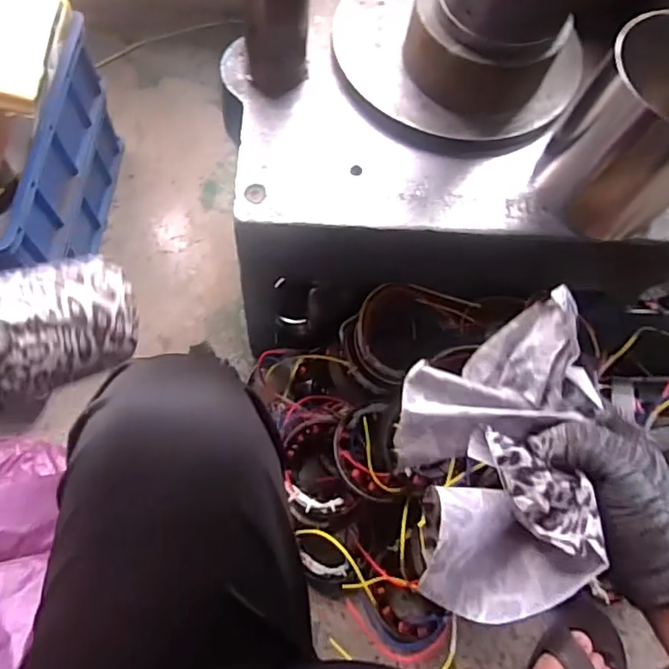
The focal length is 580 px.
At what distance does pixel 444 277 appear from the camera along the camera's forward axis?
816 mm

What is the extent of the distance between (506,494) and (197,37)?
105.3cm

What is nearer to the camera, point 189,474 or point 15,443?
point 189,474

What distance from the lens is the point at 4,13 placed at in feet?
1.76

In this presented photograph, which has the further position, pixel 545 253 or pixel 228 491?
pixel 545 253

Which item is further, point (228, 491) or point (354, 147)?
point (354, 147)

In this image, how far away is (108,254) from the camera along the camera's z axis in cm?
96.4

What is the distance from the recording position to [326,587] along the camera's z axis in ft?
2.75

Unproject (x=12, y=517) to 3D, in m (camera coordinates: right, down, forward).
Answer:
(-0.364, 0.199, 0.667)

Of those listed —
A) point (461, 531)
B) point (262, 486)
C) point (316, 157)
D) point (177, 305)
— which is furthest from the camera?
point (177, 305)

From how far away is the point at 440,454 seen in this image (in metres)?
0.41

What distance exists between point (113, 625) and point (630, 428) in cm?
36.3

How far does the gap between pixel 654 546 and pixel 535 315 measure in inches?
6.00

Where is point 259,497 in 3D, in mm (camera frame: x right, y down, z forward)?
(-52, 105, 406)

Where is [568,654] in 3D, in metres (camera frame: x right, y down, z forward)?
(0.295, 0.397, 0.837)

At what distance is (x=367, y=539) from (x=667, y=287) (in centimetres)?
50.9

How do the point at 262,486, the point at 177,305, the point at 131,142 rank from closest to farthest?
the point at 262,486 < the point at 177,305 < the point at 131,142

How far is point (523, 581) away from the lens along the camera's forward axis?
386 mm

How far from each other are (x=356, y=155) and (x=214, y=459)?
327 millimetres

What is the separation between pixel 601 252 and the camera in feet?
2.27

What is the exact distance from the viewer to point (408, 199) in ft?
1.79

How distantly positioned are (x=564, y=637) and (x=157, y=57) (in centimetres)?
118.4

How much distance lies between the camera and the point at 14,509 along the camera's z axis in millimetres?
669
